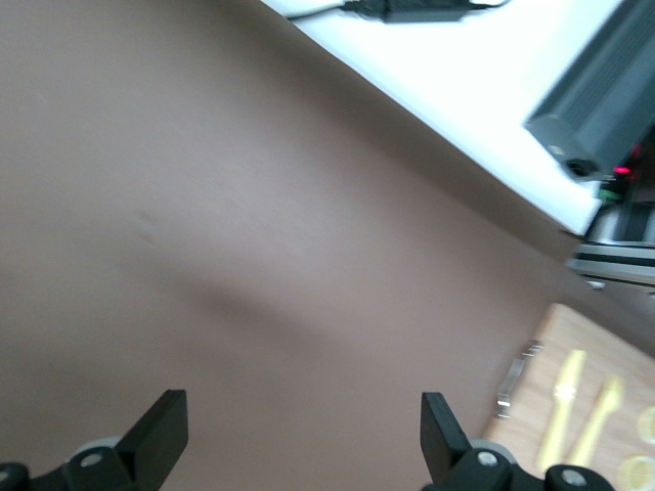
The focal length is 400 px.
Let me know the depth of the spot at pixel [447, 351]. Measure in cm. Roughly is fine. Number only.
51

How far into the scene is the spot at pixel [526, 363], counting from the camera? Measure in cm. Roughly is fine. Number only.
54

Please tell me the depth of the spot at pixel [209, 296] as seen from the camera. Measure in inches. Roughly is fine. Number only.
18

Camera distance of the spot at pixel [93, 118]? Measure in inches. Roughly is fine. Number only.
16

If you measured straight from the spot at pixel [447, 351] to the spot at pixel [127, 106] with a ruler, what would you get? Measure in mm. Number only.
474

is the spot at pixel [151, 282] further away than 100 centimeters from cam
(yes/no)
No.

